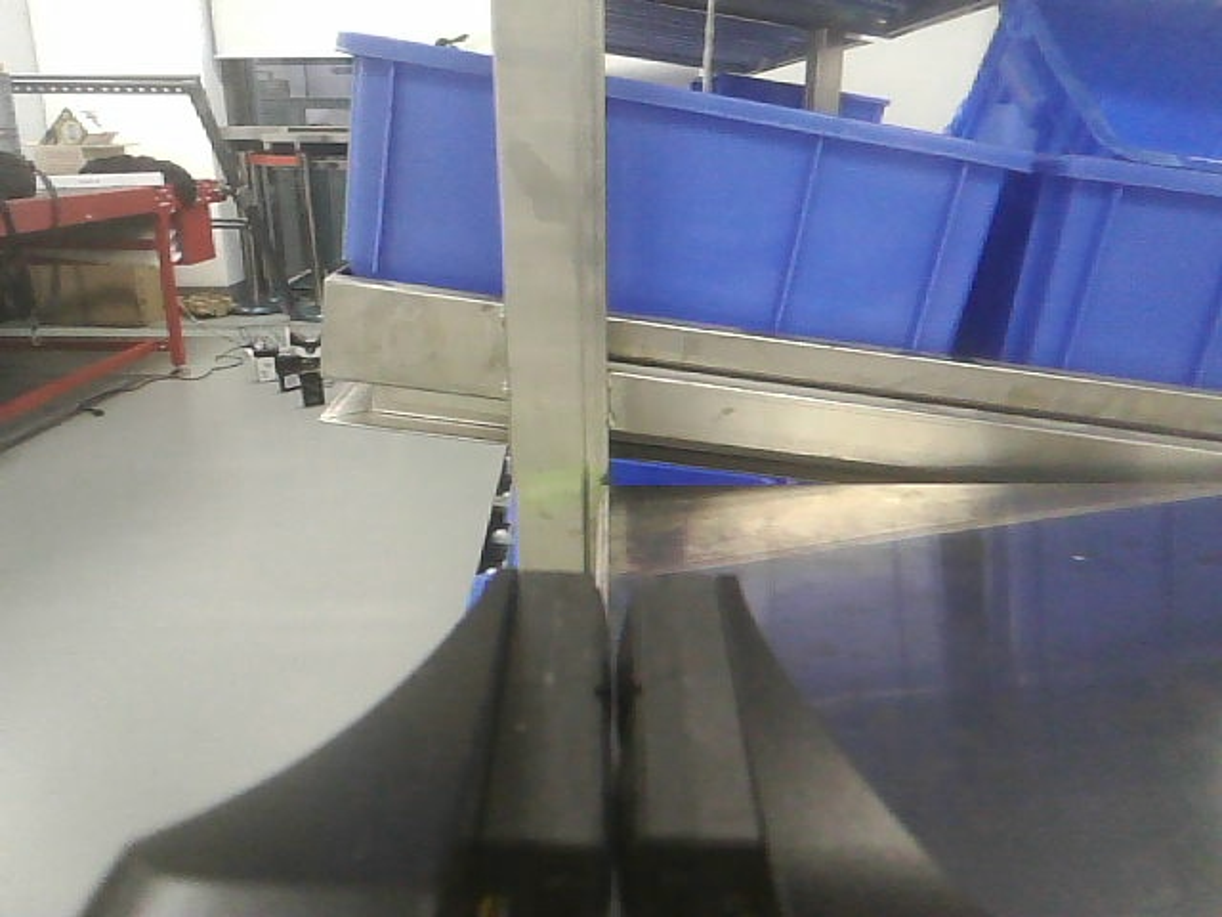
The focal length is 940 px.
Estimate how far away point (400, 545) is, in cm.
231.1
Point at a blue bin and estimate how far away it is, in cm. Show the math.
Position in the image: (1117, 297)
Opposite edges: (1111, 375), (1137, 165)
Apparent span = sqrt((1137 - 1111)**2 + (375 - 165)**2) = 212 px
Real span ~ 14.8 cm
Distance = focal length * real span / apparent span = 940 * 14.8 / 212 = 65.6 cm
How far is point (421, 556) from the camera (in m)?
2.244
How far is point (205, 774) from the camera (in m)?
1.496
